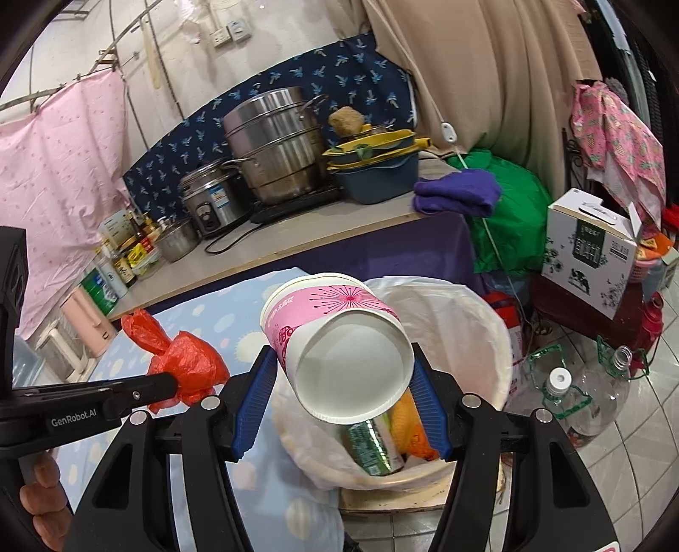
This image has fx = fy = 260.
the green can or the spot at pixel column 207, row 271 farther away: The spot at pixel column 207, row 271
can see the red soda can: No
bin pixel: column 467, row 322
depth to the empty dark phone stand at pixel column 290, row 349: Not in this picture
